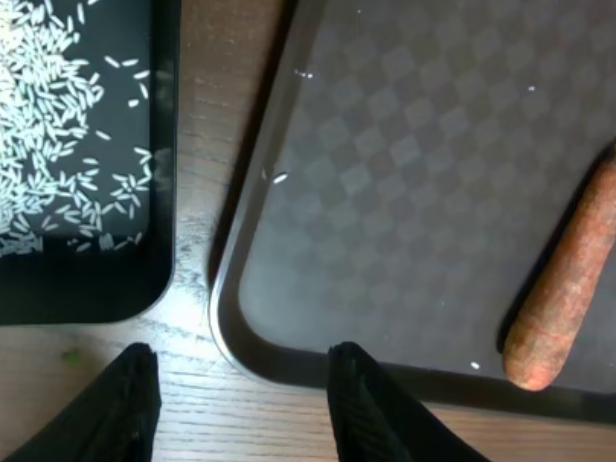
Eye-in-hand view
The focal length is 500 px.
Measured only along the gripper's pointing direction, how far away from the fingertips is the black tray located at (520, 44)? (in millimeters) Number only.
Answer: 151
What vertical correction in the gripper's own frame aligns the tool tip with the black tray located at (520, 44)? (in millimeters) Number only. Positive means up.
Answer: 36
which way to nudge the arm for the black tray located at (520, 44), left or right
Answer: right
